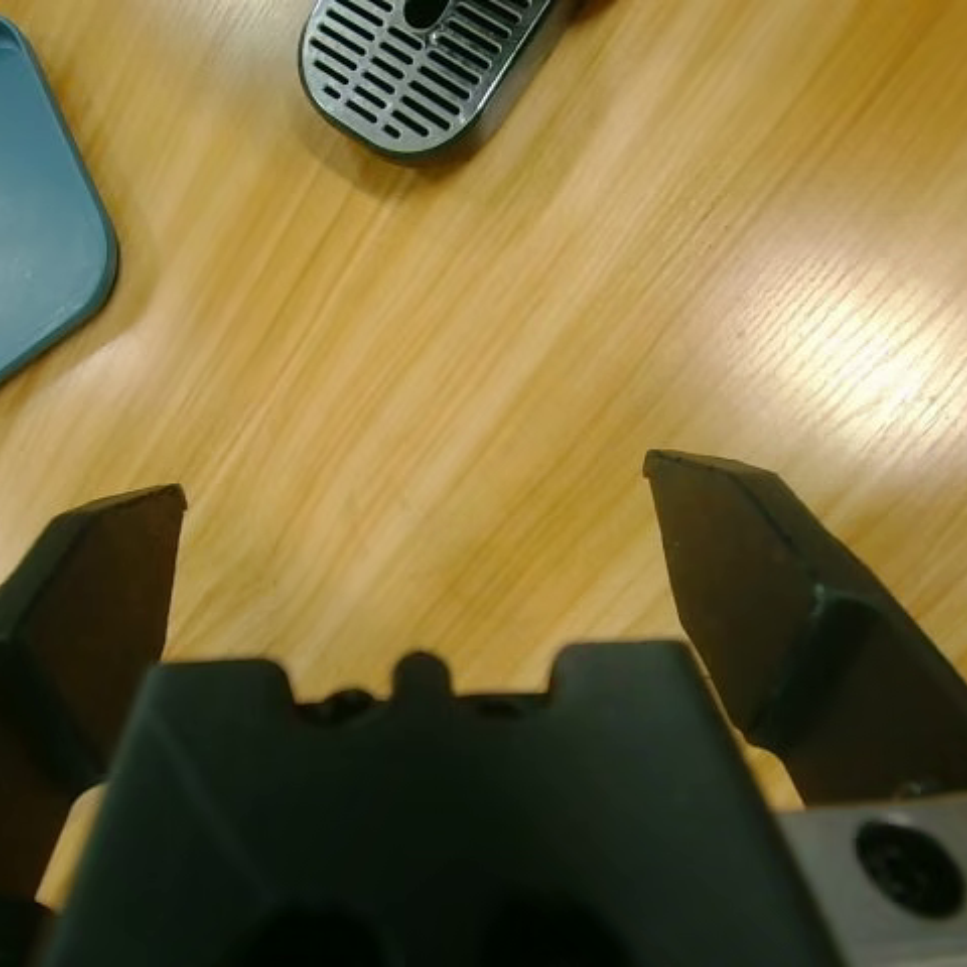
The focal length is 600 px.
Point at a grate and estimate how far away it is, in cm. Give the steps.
Pixel: (416, 69)
Endpoints: (301, 80), (524, 80)
Size in pixels = 524 - 301 = 223 px
Actual size ≈ 8.7 cm
Depth = focal length × actual size / size in pixels = 600 × 8.7 / 223 = 23.4 cm
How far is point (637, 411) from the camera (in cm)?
23.6
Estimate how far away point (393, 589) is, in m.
0.268
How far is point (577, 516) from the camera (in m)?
0.245
